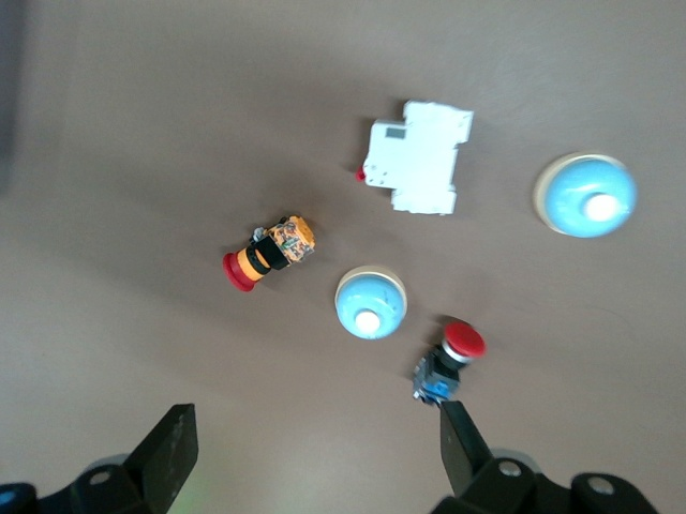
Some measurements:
Operator: What depth would a depth sensor at the camera report for the spot at x=103, y=310, in inches? Use a full sentence.
Robot: From the lens, the spot at x=103, y=310 is about 16.6 inches away.
Operator: Who's closer to the camera, the spot at x=104, y=310 or the spot at x=328, y=200? Use a full sentence.
Robot: From the camera's viewpoint, the closer of the spot at x=104, y=310 and the spot at x=328, y=200 is the spot at x=328, y=200.
Operator: Check: the spot at x=416, y=65 nearer than 8.9 inches to camera? (yes/no)
Robot: no
Operator: Tell me the distance between the camera and the spot at x=432, y=435. Use inches. Use a full sentence.
Robot: Relative to the camera, the spot at x=432, y=435 sits at a depth of 17.2 inches.
Operator: Judging from the image, how far is the spot at x=328, y=200 from the spot at x=432, y=435, in inches? Use a full sentence.
Robot: A straight line from the spot at x=328, y=200 to the spot at x=432, y=435 would be 10.8 inches long.
